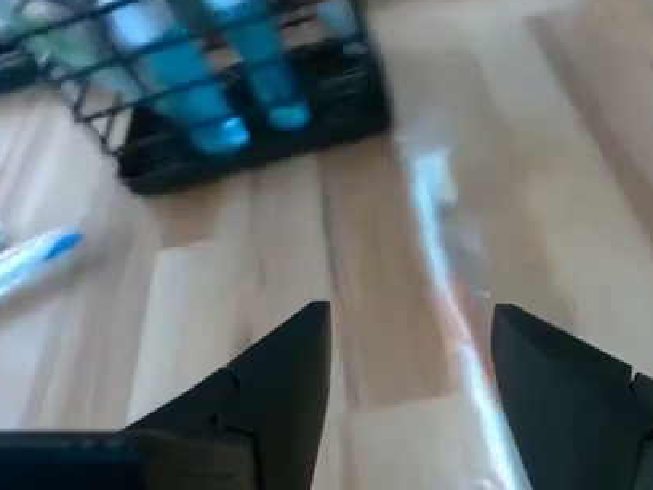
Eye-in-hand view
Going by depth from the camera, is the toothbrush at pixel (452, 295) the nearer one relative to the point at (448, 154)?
Yes
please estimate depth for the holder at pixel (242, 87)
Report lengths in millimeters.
264 millimeters
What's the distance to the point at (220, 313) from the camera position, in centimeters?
23.7 centimeters
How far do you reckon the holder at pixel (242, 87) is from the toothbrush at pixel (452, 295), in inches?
5.8 inches
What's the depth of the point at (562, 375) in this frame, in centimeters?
7.2 centimeters
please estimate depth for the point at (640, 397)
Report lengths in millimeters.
63 millimeters
